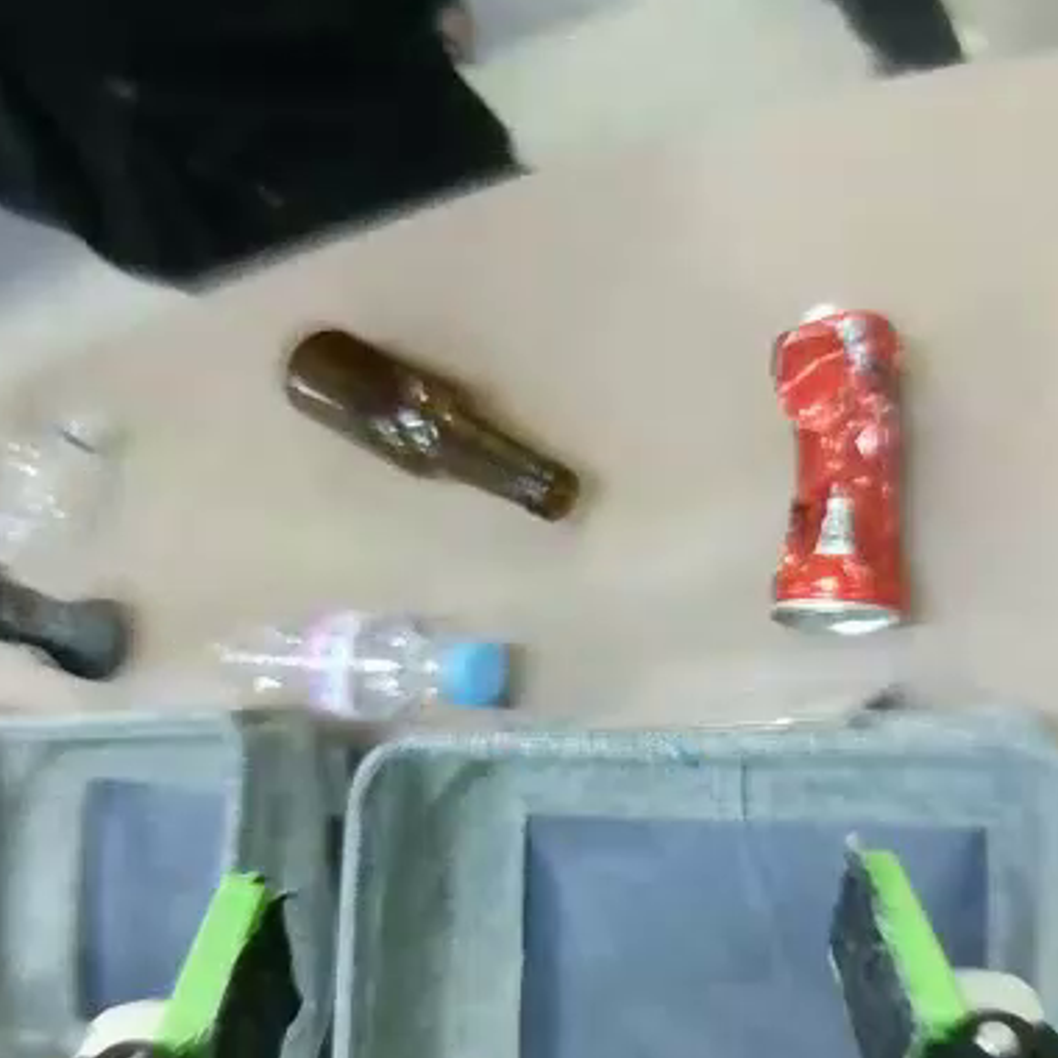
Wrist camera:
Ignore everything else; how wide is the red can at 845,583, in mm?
41 millimetres

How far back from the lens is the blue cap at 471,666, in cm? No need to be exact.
About 45 centimetres.

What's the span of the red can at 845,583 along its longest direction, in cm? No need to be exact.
13 centimetres.

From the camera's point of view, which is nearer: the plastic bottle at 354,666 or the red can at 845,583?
The red can is nearer.

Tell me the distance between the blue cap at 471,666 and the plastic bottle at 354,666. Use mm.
Somewhere around 111 millimetres.

